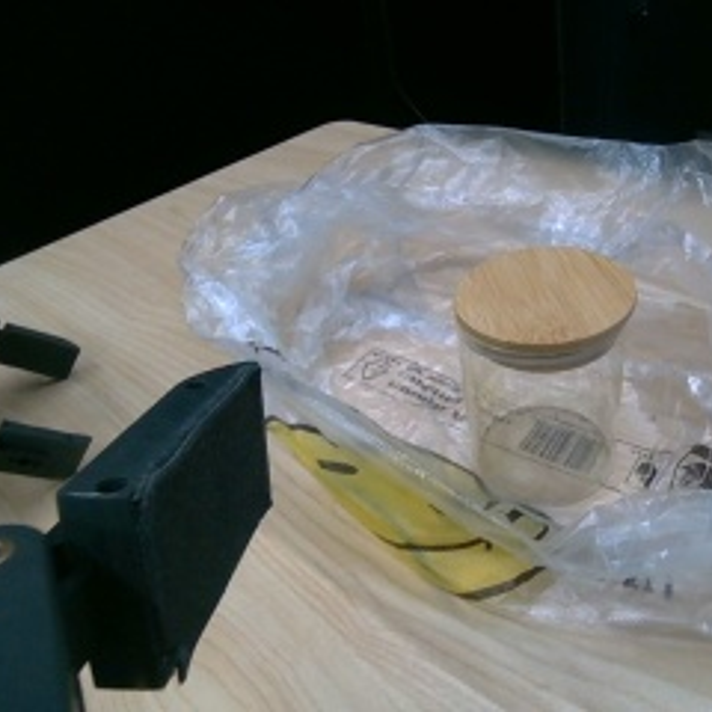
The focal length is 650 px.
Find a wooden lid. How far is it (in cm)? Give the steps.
Location: (544, 304)
Endpoints: (455, 307), (633, 307)
Span in the image = 633 - 455 = 178 px
True span ~ 6.4 cm
Depth = focal length * true span / span in the image = 650 * 6.4 / 178 = 23.4 cm
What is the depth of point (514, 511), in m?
0.26
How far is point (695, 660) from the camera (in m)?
0.22
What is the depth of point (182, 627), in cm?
7.2
